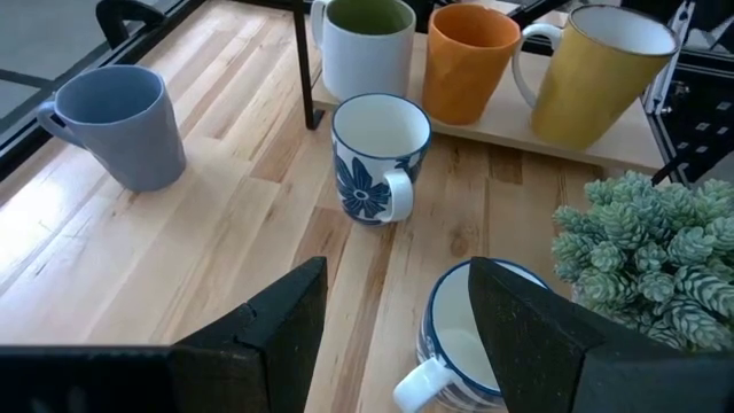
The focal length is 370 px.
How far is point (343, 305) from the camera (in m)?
0.33
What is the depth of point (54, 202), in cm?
37.3
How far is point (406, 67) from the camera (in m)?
0.40
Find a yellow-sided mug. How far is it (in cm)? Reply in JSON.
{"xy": [596, 75], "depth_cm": 33.4}
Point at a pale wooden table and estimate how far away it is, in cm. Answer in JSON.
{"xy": [172, 264], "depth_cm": 34.1}
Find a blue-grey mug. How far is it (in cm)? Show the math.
Location: (120, 124)
Opposite edges: (96, 159), (158, 74)
Size in the image = √((158 − 96)² + (159 − 74)²) = 105 px
Physical size ≈ 9.7 cm
Distance from the camera = focal length × physical size ÷ size in the image = 370 × 9.7 ÷ 105 = 34.2 cm
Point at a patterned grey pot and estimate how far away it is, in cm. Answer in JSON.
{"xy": [654, 252], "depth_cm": 24.3}
